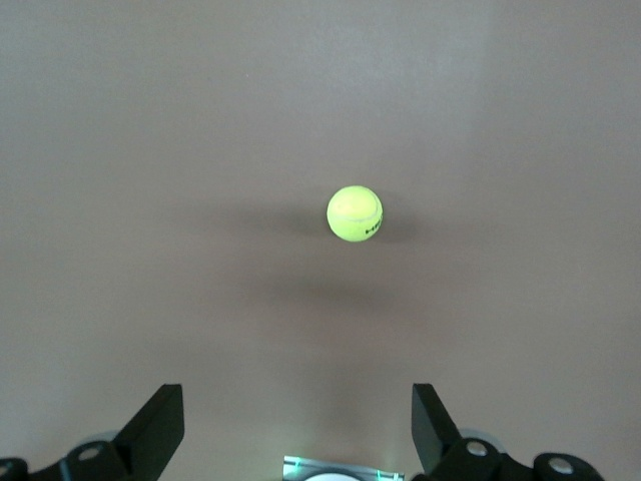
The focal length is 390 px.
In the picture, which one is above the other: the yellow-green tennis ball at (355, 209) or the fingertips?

the yellow-green tennis ball at (355, 209)

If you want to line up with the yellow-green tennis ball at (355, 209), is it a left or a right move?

right

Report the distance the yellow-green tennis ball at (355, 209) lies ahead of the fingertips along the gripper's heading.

27.8 centimetres

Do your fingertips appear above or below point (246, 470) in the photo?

above

